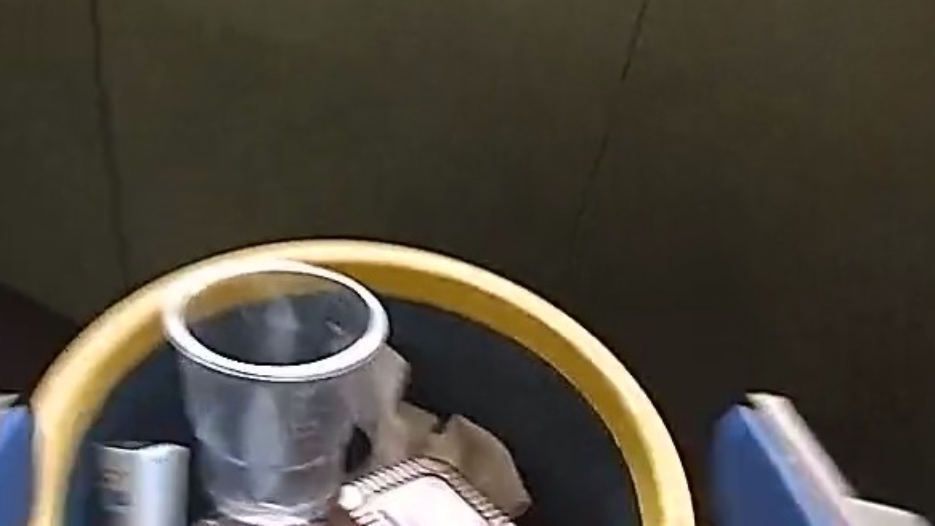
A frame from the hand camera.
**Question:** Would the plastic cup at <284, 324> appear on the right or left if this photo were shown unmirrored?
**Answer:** Left

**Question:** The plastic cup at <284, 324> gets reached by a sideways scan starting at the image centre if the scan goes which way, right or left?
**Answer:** Left

